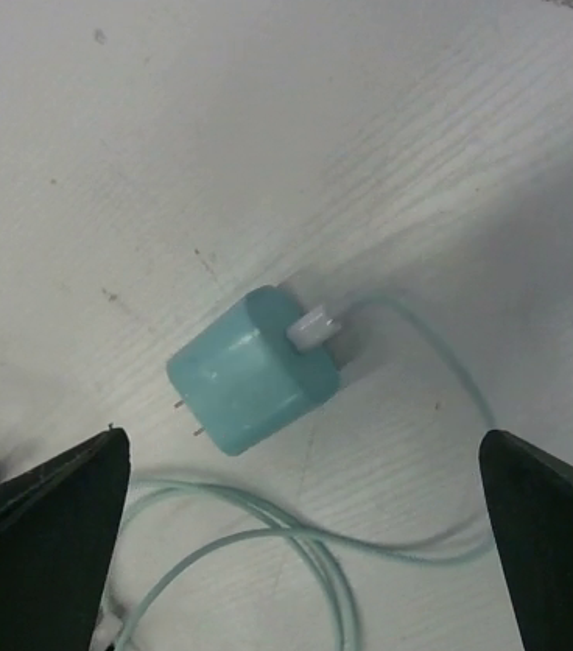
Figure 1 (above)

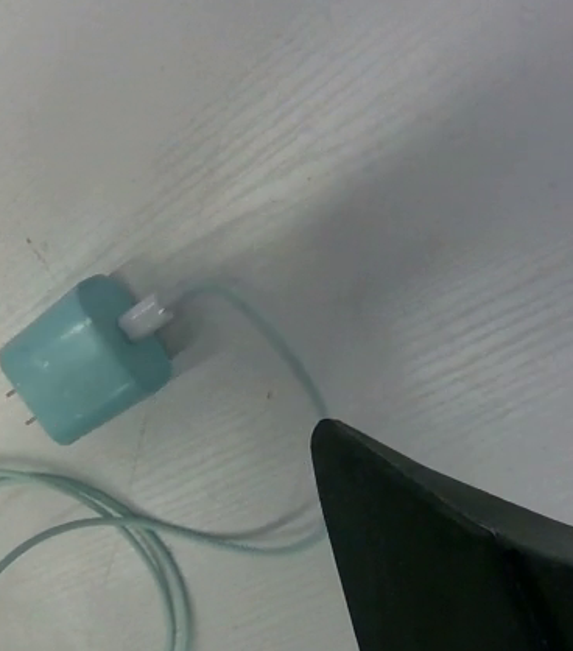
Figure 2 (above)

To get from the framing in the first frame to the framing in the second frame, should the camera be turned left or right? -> right
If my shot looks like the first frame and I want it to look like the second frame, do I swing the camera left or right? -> right
